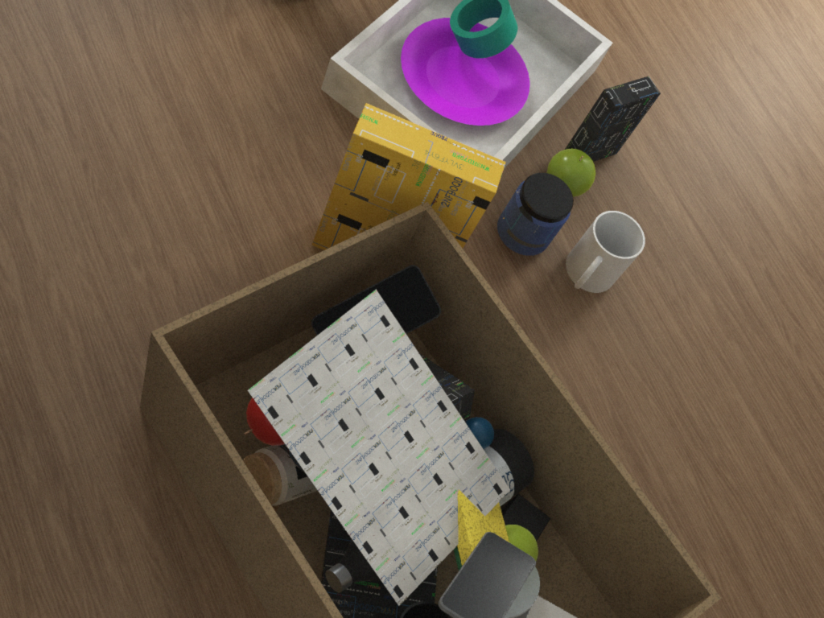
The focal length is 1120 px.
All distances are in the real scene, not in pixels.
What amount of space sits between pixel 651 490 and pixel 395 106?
2.229 ft

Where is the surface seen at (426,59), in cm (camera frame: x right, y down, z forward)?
(2.5, -41.2, 184.1)

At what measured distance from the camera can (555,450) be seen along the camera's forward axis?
1428 mm

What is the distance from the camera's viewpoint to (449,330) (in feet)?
4.980

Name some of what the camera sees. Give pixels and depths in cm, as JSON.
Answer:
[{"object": "jar", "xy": [535, 214], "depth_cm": 162.8}]

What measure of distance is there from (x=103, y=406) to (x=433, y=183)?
1.671 ft

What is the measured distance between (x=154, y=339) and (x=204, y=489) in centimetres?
21.2

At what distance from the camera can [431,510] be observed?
129.9 centimetres

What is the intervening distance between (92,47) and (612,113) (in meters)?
0.792

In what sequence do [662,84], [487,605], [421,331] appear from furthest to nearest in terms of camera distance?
[662,84] → [421,331] → [487,605]

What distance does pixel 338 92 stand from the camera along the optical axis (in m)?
1.743

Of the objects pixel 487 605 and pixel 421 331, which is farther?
pixel 421 331

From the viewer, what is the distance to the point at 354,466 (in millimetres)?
1256

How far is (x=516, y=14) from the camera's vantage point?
1945 millimetres

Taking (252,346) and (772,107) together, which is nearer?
(252,346)

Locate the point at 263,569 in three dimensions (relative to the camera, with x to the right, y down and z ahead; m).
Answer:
(-0.172, 0.302, 1.295)

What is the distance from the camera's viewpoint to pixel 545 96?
1.880 metres

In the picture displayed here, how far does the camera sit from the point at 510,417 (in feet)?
4.871
